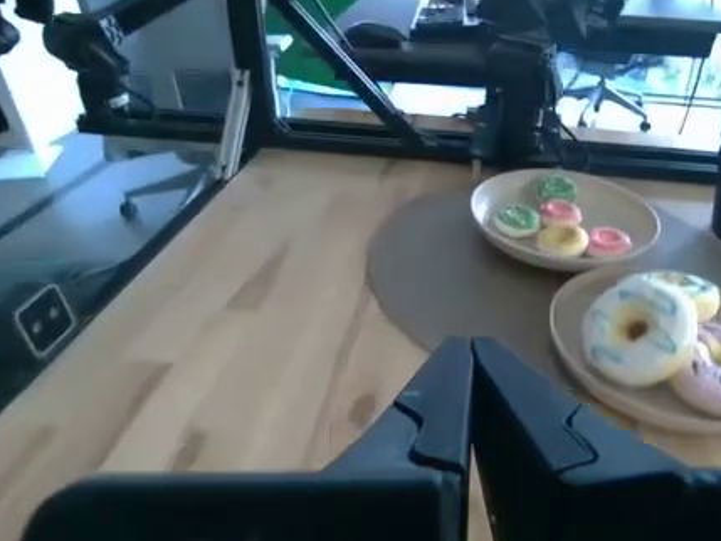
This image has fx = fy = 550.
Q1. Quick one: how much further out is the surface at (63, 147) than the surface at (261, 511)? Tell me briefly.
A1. Roughly 328.5 centimetres.

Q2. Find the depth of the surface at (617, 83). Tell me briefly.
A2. About 315.3 centimetres from the camera.

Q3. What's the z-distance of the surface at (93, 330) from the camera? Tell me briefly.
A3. About 49.1 centimetres from the camera.

